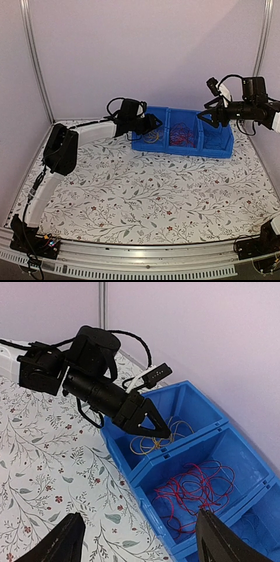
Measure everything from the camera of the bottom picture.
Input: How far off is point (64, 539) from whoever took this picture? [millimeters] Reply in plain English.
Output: The distance between the lens and point (64, 539) is 71 millimeters.
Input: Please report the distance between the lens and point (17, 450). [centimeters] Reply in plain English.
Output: Point (17, 450) sits 43.4 centimeters from the camera.
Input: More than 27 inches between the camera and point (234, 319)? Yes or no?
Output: no
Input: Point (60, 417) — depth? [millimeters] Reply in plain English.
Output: Point (60, 417) is at a depth of 521 millimeters.
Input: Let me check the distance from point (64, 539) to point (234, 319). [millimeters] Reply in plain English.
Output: Measured in 3D, the distance from point (64, 539) to point (234, 319) is 481 millimeters.
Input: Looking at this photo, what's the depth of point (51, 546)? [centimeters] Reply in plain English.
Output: The estimated depth of point (51, 546) from the camera is 6.2 centimeters.
